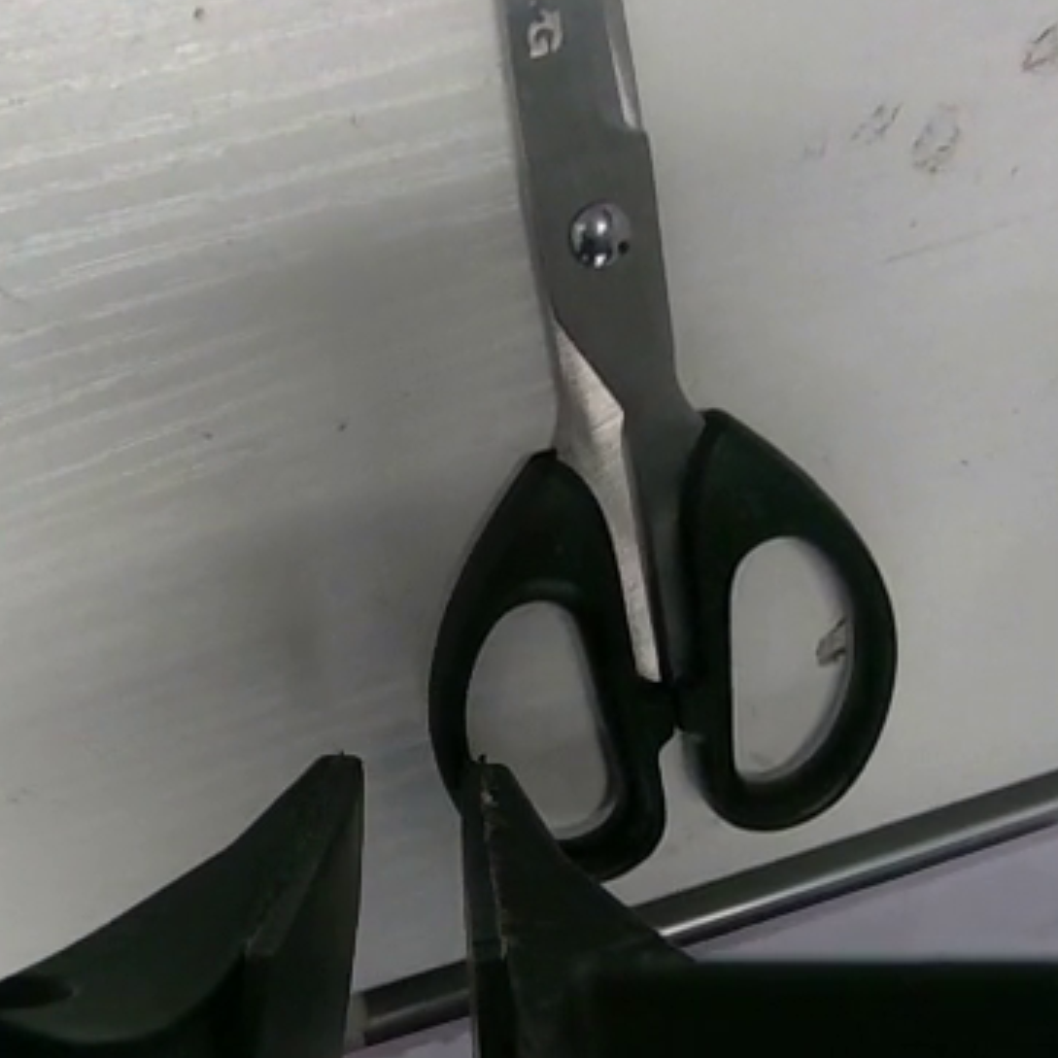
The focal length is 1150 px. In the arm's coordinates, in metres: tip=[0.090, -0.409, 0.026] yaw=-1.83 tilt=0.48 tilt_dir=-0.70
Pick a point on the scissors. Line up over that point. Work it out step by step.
Scissors: pixel (625, 529)
Spot straight below the gripper: (394, 742)
Offset right in the image ≈ 0.029 m
Offset up in the image ≈ 0.030 m
Image right, in the arm's axes = (cos(yaw), sin(yaw)) = (cos(-1.83), sin(-1.83)) = (-0.256, -0.967)
Image up, in the arm's axes = (-sin(yaw), cos(yaw)) = (0.967, -0.256)
Move = offset right × image right + offset up × image up = 0.029 × (-0.256, -0.967) + 0.030 × (0.967, -0.256) = (0.022, -0.036) m
New position = tip + move = (0.090, -0.409) + (0.022, -0.036) = (0.112, -0.445) m
Length of the move = √(0.022² + (-0.036)²) = 0.042 m
Already lined up (within 0.02 m)? 0.042 ≥ 0.02, so no
